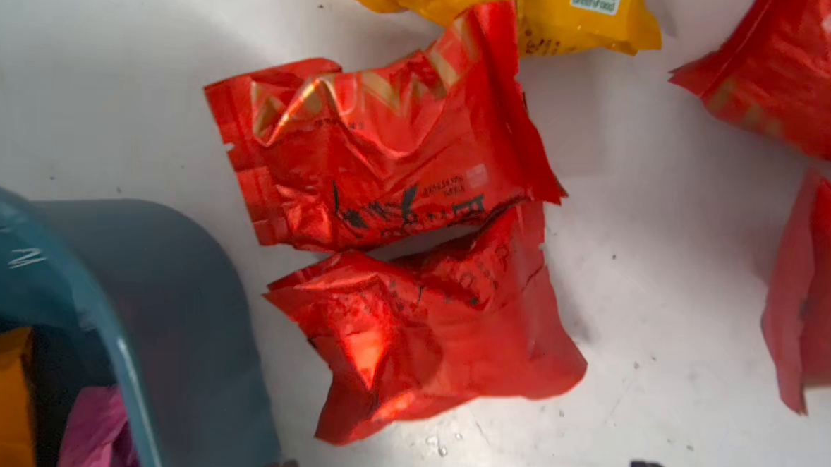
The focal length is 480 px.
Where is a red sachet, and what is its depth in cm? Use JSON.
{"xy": [374, 156], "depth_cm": 11.8}
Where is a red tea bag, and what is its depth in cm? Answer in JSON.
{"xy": [435, 329], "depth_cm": 12.1}
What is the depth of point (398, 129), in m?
0.115
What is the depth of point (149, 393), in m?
0.108
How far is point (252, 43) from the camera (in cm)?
15.6
